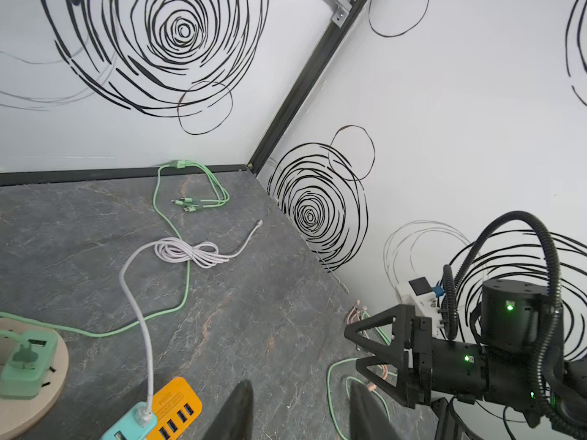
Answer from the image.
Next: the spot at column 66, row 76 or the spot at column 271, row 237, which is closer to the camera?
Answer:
The spot at column 66, row 76
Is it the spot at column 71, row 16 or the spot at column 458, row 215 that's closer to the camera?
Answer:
The spot at column 71, row 16
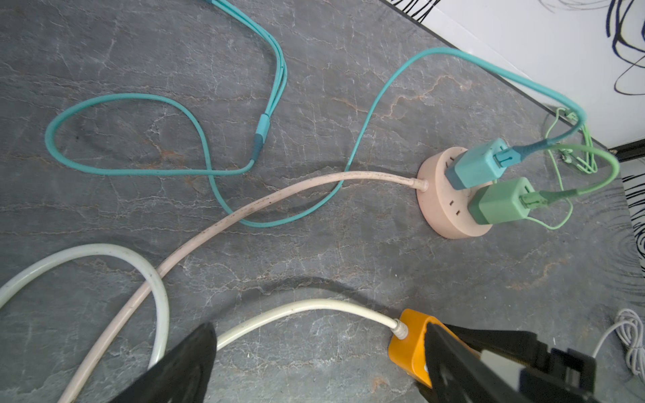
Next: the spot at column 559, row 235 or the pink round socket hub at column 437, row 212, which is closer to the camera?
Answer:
The pink round socket hub at column 437, row 212
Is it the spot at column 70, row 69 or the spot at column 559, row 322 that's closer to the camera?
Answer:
The spot at column 70, row 69
